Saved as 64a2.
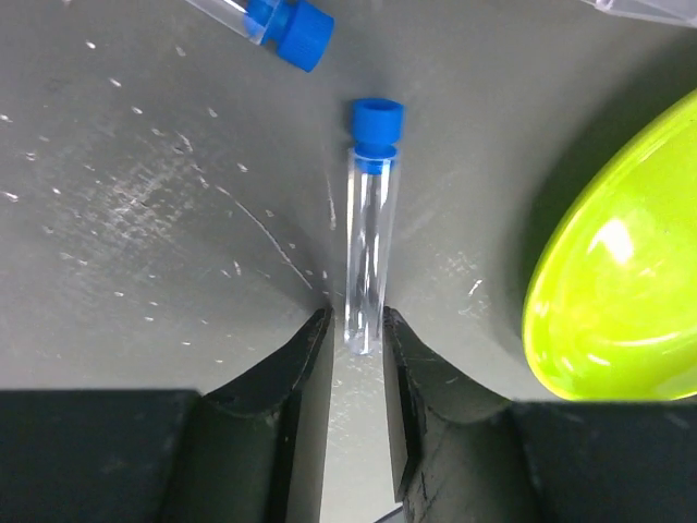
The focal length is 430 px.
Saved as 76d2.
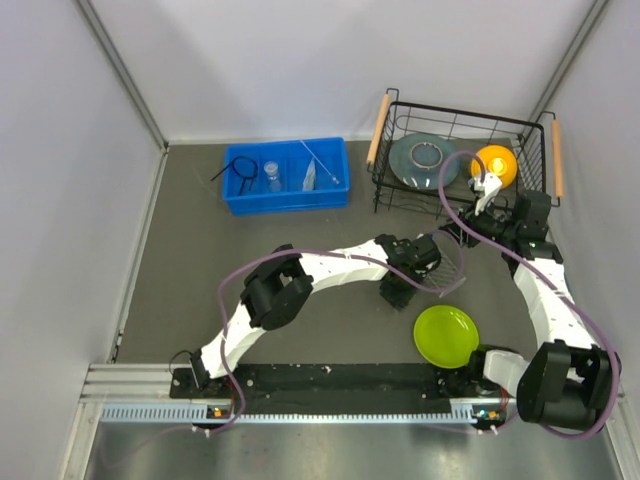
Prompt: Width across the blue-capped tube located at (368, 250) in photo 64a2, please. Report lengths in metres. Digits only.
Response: 0.013

